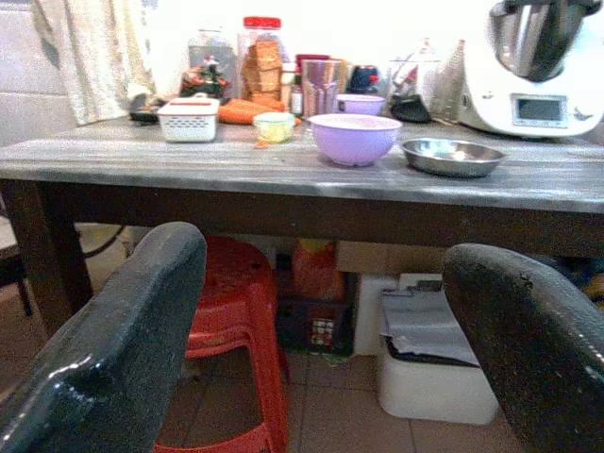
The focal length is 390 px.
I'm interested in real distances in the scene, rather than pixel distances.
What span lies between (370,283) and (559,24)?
72.7 cm

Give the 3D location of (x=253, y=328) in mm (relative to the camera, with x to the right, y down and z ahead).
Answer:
(-98, 199, 743)

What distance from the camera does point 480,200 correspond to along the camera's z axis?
489 mm

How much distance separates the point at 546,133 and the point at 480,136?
0.421 feet

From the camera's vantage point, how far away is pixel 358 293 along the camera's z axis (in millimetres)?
1111

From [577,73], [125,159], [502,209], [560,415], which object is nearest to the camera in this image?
[560,415]

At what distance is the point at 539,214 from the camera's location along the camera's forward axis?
505 millimetres

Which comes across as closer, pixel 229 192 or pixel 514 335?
pixel 514 335

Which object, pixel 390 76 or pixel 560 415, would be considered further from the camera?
pixel 390 76

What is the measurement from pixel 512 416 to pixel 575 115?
95.4cm

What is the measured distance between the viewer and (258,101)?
1027 mm

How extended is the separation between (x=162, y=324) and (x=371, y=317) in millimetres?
1104

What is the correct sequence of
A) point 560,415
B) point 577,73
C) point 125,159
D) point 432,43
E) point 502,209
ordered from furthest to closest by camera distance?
point 432,43 > point 577,73 > point 125,159 > point 502,209 > point 560,415

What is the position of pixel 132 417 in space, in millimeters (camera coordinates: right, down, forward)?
(-28, 32, 63)

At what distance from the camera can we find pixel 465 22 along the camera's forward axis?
3.326ft

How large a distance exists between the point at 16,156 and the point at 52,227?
118mm

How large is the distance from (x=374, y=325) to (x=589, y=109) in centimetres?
74.8

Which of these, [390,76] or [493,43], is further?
[390,76]

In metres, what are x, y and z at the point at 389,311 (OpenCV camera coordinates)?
(0.218, 0.220, 0.984)

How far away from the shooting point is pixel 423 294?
104.8 centimetres

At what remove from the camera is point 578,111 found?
815mm

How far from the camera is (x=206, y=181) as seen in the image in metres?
0.511

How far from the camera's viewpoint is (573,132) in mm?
804
